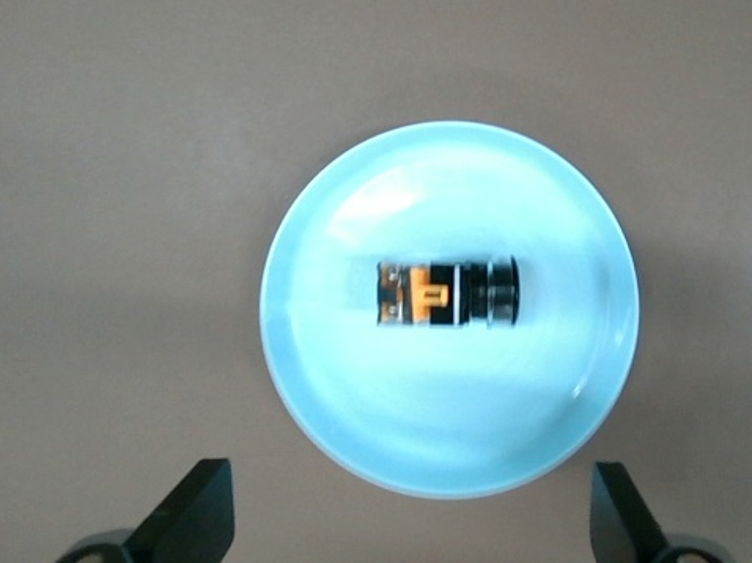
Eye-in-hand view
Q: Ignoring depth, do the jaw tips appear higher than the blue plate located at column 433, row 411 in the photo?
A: no
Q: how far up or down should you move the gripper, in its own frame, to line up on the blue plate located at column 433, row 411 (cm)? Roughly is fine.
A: 3 down
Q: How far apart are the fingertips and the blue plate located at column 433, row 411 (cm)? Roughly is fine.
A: 15
